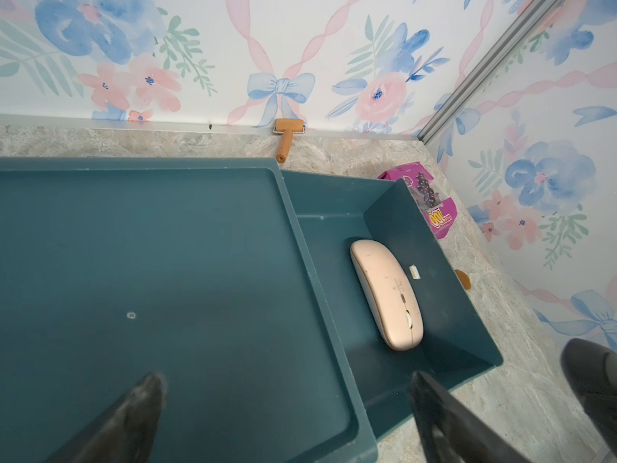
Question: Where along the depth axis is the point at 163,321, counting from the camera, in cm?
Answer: 11.9

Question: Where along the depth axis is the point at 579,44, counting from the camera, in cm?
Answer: 56.1

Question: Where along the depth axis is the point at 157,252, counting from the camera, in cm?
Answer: 13.3

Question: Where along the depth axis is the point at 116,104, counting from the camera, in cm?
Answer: 41.5

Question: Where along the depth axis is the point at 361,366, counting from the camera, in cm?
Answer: 22.3

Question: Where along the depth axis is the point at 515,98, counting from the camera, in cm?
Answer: 65.2

